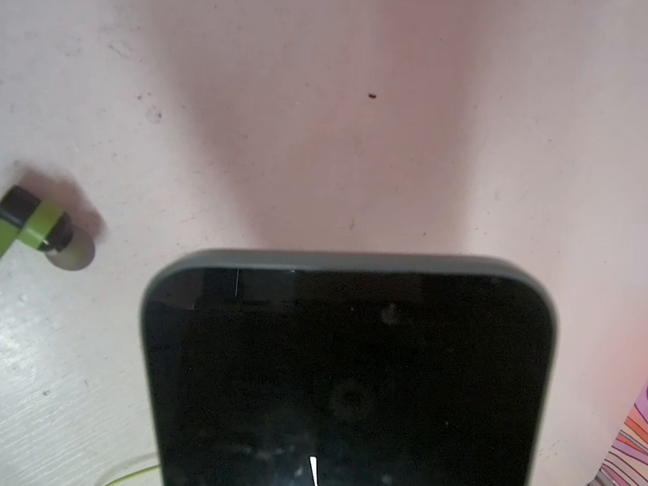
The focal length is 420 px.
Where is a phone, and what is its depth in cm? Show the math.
Pixel: (347, 380)
Opposite edges: (161, 461), (531, 461)
Size in the image = 531 - 161 = 370 px
Actual size ~ 7.2 cm
Distance from the camera = focal length * actual size / size in the image = 420 * 7.2 / 370 = 8.2 cm
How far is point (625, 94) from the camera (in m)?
0.20
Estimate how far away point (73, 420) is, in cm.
15.6
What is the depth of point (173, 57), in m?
0.11
